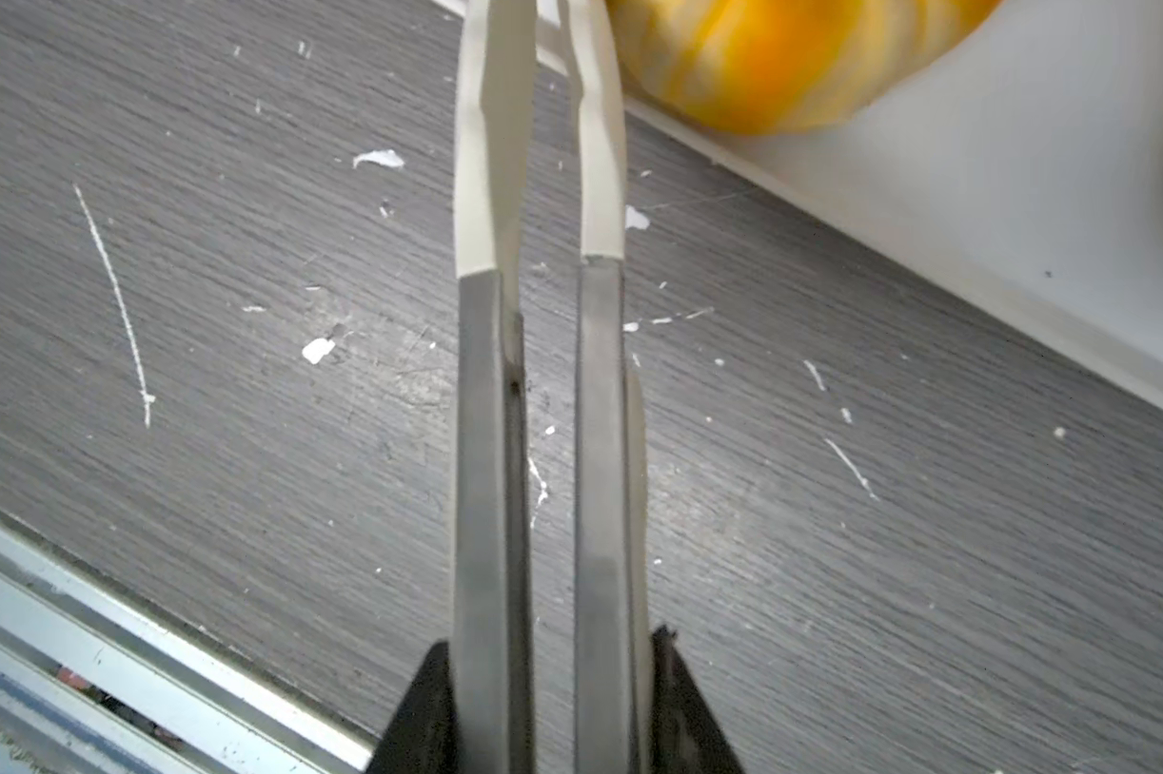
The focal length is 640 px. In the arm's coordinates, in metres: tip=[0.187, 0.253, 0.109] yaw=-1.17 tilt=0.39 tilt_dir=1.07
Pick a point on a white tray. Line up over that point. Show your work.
White tray: at (997, 176)
Going straight down, the gripper lands at: (546, 674)
Error right in the picture ≈ 0.089 m
Error up in the picture ≈ 0.069 m
Picture right, in the arm's axes = (cos(yaw), sin(yaw)) = (cos(-1.17), sin(-1.17)) = (0.390, -0.921)
Picture up, in the arm's axes = (-sin(yaw), cos(yaw)) = (0.921, 0.390)
Move = error right × picture right + error up × picture up = 0.089 × (0.390, -0.921) + 0.069 × (0.921, 0.390) = (0.098, -0.055) m
New position = tip + move = (0.187, 0.253) + (0.098, -0.055) = (0.285, 0.198) m
Distance to move = √(0.098² + (-0.055)²) = 0.112 m
Lined up already (within 0.02 m)? 0.112 ≥ 0.02, so no
